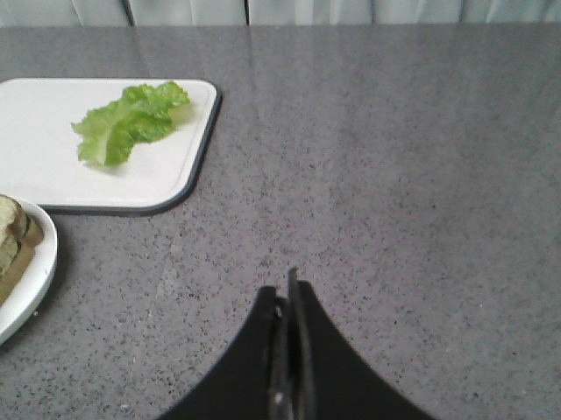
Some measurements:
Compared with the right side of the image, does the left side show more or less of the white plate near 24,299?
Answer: More.
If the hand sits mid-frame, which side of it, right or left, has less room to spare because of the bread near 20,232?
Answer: Left.
